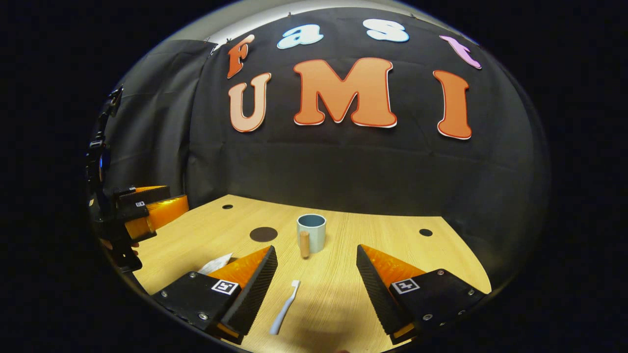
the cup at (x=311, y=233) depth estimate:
34.6 cm
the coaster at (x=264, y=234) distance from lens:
46.1 cm
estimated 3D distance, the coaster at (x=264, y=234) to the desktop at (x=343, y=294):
32.4 cm
